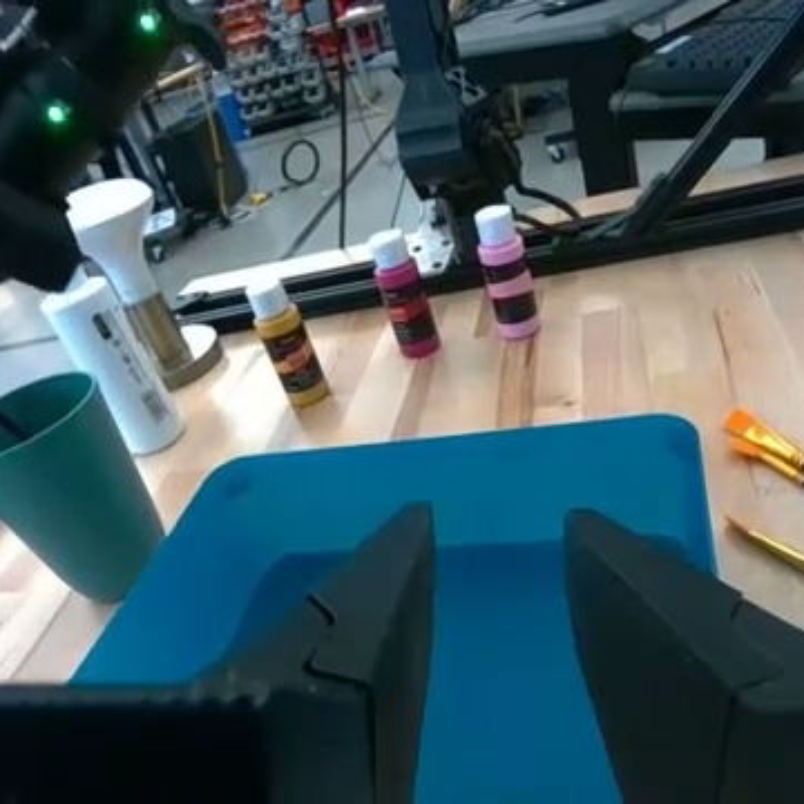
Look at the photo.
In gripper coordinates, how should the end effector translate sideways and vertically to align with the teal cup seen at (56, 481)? To center the teal cup seen at (56, 481) on the tool axis, the gripper moves 20.6 cm to the left and 10.7 cm down.
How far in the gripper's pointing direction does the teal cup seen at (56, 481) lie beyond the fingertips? The teal cup seen at (56, 481) is 23.9 cm ahead.
